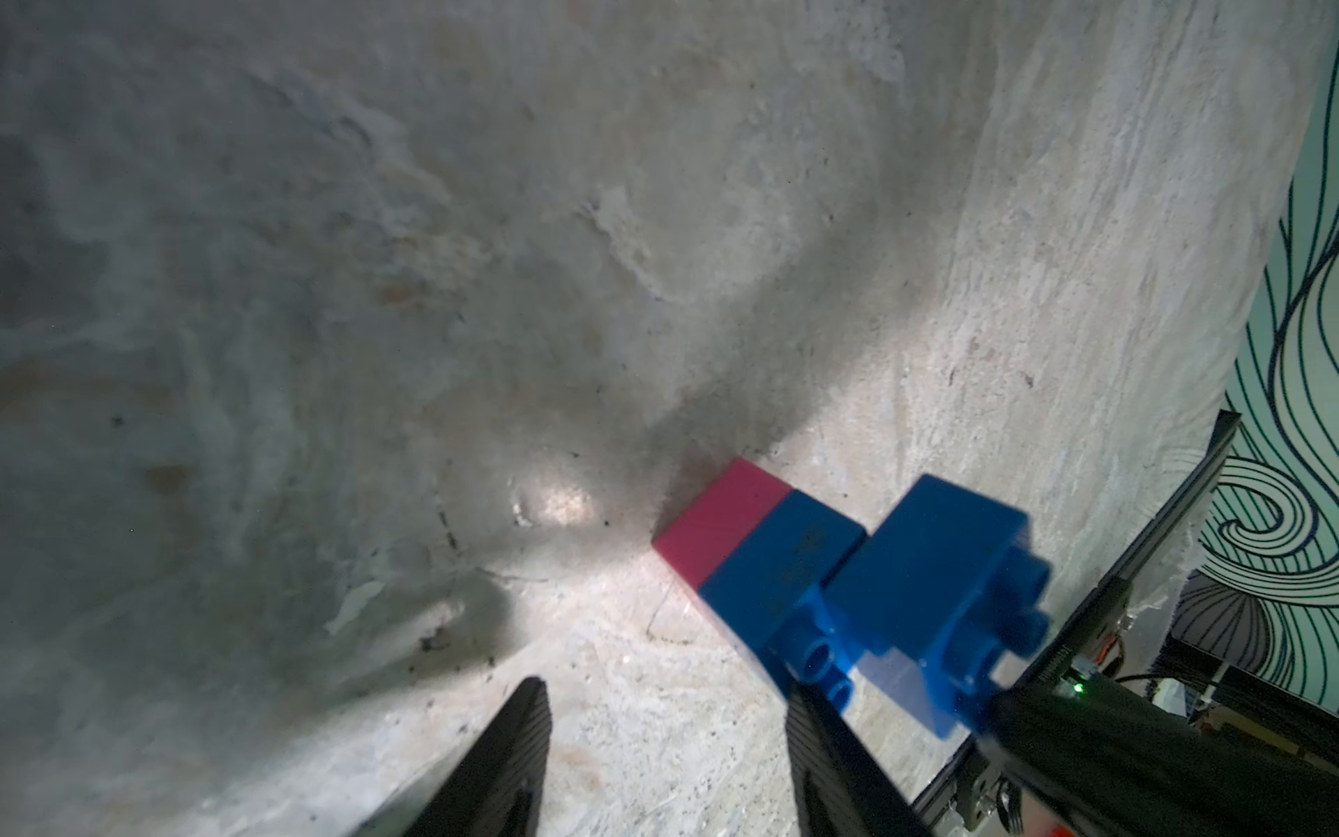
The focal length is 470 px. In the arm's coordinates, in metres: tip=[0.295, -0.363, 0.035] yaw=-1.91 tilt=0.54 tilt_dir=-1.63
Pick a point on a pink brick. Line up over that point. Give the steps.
Pink brick: pixel (724, 507)
Where the gripper would land: (610, 616)
Gap right in the picture ≈ 0.026 m
Gap up in the picture ≈ 0.025 m
Picture right, in the arm's axes = (cos(yaw), sin(yaw)) = (cos(-1.91), sin(-1.91)) = (-0.333, -0.943)
Picture up, in the arm's axes = (-sin(yaw), cos(yaw)) = (0.943, -0.333)
Move = gap right × picture right + gap up × picture up = 0.026 × (-0.333, -0.943) + 0.025 × (0.943, -0.333) = (0.015, -0.033) m
Target = tip + move = (0.295, -0.363) + (0.015, -0.033) = (0.310, -0.396) m
Length of the move = √(0.015² + (-0.033)²) = 0.036 m
Already lined up (within 0.02 m)? 0.036 ≥ 0.02, so no
